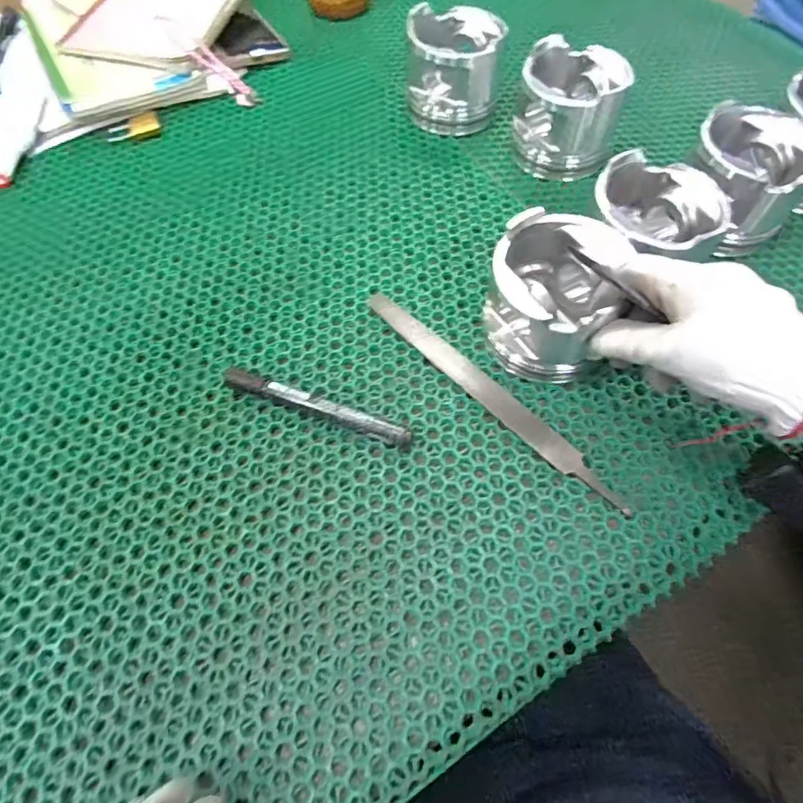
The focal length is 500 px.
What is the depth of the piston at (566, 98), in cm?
46.3
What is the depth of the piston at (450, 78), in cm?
49.4
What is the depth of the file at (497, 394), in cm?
36.2
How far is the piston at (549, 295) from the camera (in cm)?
35.1
